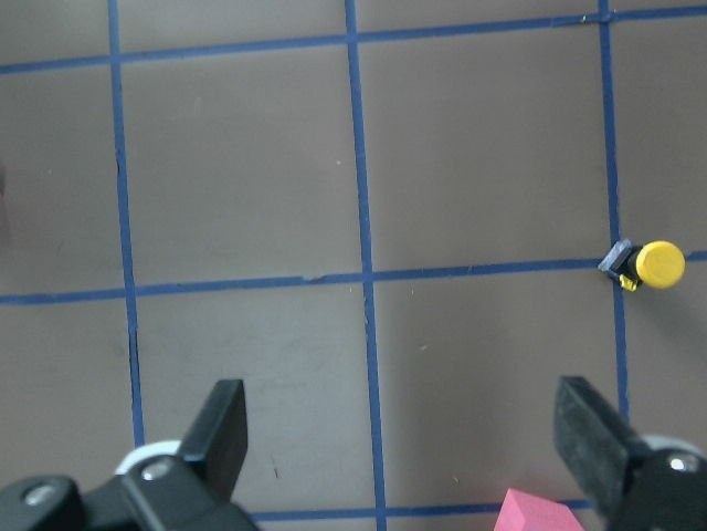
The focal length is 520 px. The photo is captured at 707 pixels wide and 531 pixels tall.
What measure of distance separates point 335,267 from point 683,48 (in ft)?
1.28

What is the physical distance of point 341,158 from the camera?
1.652 ft

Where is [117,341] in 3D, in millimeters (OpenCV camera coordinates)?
(-245, 78, 516)

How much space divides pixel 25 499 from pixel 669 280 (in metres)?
0.45

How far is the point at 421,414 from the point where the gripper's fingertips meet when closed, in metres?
0.36

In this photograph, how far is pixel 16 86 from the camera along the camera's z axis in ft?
1.69

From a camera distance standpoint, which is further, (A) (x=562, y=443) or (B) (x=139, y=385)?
(B) (x=139, y=385)

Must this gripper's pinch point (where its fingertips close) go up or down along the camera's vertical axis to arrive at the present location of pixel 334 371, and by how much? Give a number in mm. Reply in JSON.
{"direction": "down", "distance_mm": 67}

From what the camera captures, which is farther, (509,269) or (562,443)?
(509,269)

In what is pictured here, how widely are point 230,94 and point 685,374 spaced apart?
51.6 centimetres

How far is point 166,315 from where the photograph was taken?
1.686ft

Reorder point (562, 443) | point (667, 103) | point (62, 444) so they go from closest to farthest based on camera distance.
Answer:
point (562, 443) → point (667, 103) → point (62, 444)

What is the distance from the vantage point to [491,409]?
1.645ft

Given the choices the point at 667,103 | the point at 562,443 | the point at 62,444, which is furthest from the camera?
the point at 62,444

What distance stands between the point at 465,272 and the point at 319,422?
20.5cm

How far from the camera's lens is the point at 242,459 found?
14.1 cm

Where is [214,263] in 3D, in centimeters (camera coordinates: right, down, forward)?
(-14.6, 0.0, 51.1)

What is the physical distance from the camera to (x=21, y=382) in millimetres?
521

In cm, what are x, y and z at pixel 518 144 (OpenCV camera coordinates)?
(15.0, -11.4, 49.6)

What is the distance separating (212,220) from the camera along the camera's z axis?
51.0 cm

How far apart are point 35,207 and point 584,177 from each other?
542mm

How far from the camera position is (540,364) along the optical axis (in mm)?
498

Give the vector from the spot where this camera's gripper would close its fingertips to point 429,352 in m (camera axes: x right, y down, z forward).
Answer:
(0.053, 0.048, 0.344)

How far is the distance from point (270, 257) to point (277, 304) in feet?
0.15

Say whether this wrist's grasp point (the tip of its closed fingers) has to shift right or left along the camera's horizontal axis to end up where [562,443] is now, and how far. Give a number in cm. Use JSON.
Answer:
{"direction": "right", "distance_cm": 4.3}

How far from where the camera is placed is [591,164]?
1.618 feet
